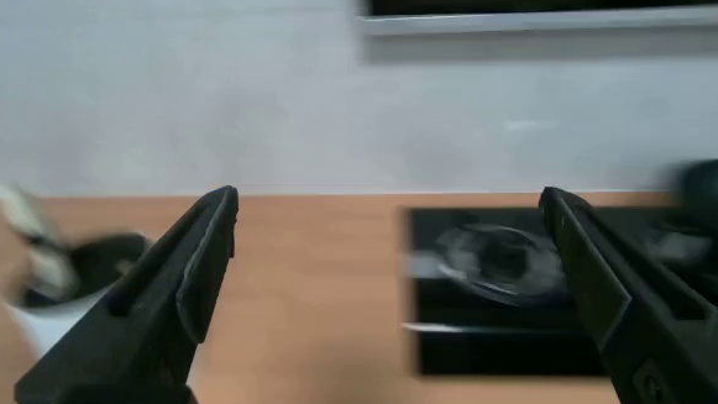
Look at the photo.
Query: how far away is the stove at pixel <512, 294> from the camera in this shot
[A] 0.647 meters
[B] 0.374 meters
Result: A
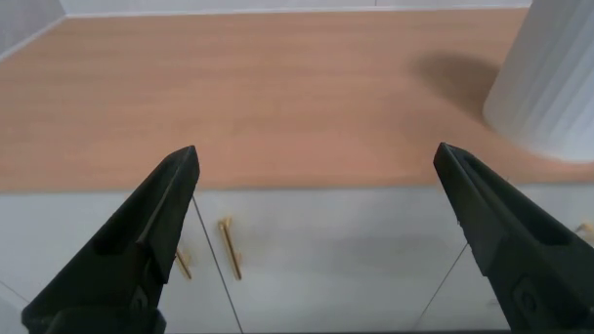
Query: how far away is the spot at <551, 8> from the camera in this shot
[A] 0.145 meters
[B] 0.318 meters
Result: B
